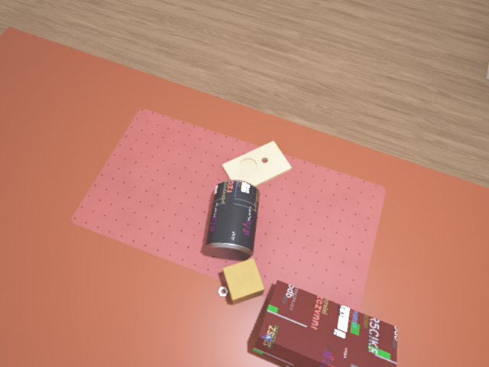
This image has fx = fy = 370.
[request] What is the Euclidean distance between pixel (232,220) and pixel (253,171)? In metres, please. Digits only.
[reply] 0.143
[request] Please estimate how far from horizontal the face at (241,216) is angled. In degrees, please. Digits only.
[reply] 22
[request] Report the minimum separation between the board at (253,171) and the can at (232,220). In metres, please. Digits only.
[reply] 0.005
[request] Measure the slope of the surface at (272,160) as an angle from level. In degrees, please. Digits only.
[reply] 1
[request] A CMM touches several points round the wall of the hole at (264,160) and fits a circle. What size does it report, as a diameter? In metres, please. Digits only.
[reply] 0.012
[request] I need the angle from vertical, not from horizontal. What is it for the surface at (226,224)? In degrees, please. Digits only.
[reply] 79
